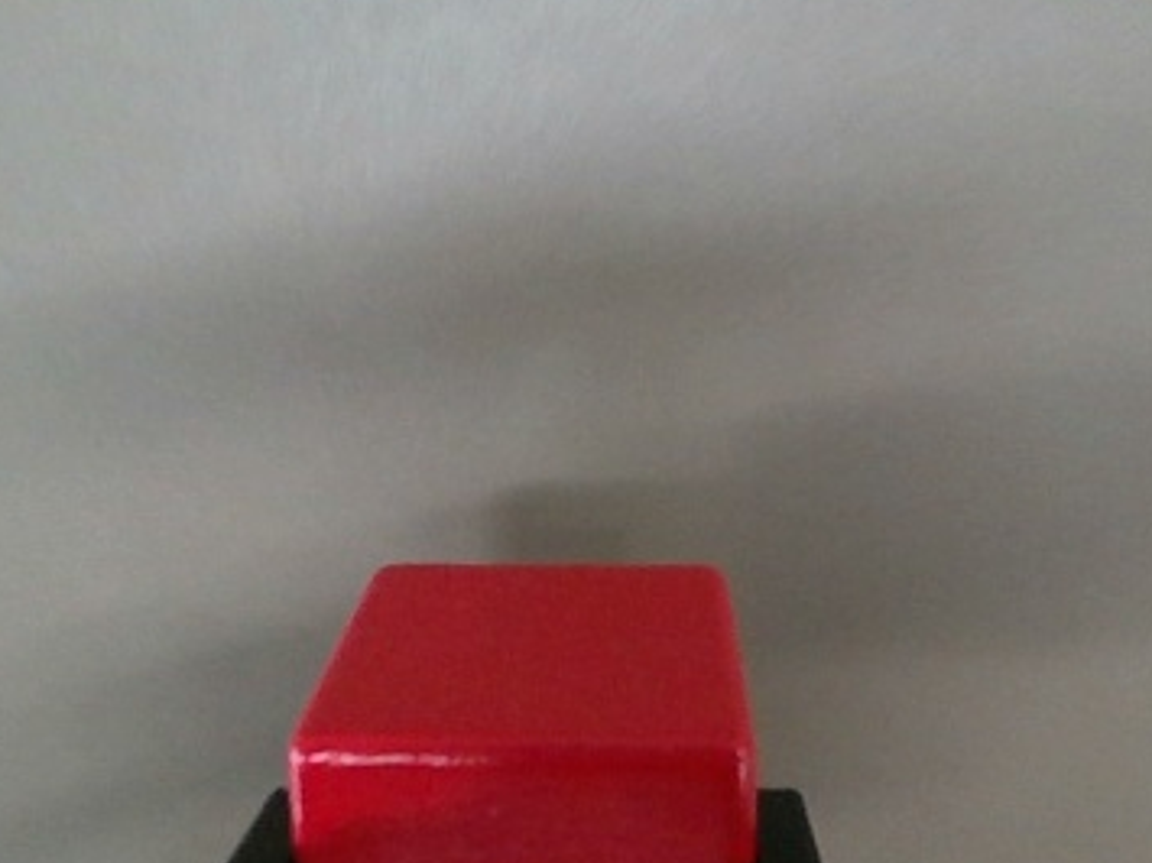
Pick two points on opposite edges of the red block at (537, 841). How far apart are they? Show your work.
True size ≈ 4.9 cm
Endpoints: (296, 841), (754, 841)
Size in the image = 754 − 296 = 458 px
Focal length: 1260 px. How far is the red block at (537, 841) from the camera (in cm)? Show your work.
Depth = focal length × true size / size in the image = 1260 × 4.9 / 458 = 13.5 cm
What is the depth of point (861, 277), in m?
0.22
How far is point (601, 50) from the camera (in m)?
0.21
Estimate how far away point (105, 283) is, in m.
0.21
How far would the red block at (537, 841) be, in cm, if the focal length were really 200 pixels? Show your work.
Depth = focal length × true size / size in the image = 200 × 4.9 / 458 = 2.1 cm
